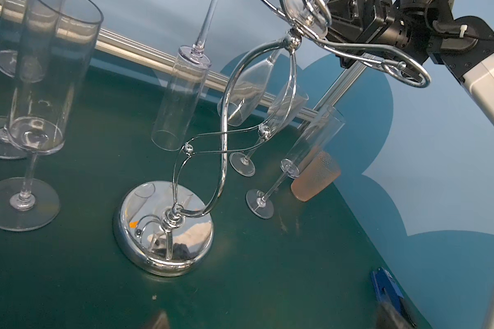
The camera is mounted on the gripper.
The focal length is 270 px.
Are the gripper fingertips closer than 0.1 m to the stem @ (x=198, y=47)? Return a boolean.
False
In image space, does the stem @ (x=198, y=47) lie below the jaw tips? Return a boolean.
False
